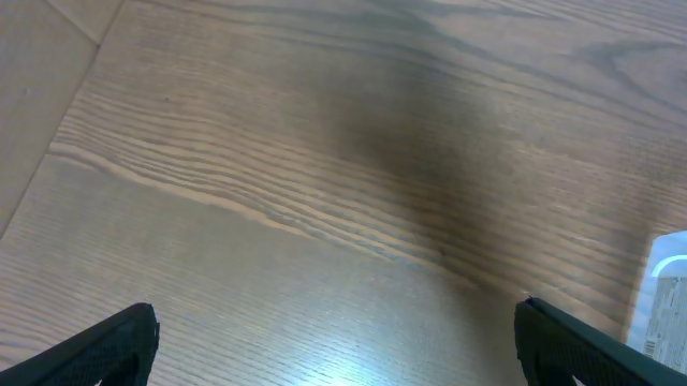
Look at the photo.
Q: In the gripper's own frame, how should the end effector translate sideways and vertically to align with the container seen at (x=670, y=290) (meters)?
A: right: 0.277 meters, then down: 0.131 meters
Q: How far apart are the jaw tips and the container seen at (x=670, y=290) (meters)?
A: 0.345 meters
